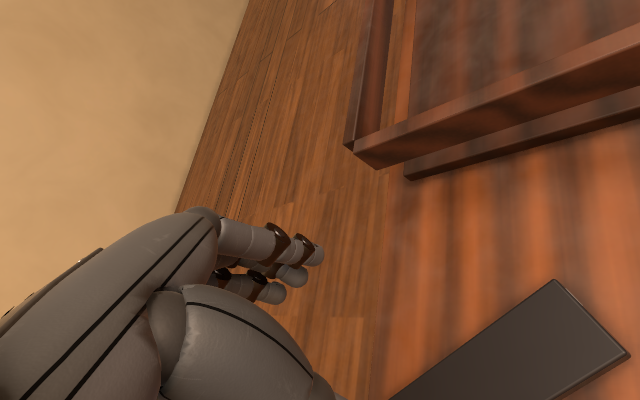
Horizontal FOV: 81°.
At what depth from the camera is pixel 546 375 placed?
0.227 meters

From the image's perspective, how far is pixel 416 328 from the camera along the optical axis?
316mm

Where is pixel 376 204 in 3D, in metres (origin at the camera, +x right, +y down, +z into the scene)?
(0.160, 0.013, 1.058)

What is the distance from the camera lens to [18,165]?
1809mm

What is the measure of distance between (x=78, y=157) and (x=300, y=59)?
1.291 meters

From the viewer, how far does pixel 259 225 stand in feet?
4.873

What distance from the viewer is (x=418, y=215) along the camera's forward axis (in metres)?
0.363

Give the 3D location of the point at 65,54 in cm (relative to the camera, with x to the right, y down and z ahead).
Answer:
(-140.0, -80.0, 205.3)

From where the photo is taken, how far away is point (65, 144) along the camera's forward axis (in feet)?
6.446

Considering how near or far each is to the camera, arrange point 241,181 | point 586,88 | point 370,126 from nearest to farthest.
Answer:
1. point 586,88
2. point 370,126
3. point 241,181

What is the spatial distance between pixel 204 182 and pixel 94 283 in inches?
84.81

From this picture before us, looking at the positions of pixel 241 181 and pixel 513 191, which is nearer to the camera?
pixel 513 191

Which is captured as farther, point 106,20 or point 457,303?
point 106,20

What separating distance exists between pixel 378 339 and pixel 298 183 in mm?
1088

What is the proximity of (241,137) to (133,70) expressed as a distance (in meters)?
0.912

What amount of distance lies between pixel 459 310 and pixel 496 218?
80 millimetres

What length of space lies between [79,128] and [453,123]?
7.452 ft

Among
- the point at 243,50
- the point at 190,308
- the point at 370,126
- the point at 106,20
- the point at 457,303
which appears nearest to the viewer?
the point at 190,308

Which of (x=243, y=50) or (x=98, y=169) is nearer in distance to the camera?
(x=98, y=169)

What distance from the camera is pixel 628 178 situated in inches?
9.82

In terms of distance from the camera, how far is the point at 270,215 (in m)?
1.455

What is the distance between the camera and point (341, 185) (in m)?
1.209

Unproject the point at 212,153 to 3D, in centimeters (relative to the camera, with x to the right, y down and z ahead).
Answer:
(-64.3, -27.8, 223.3)
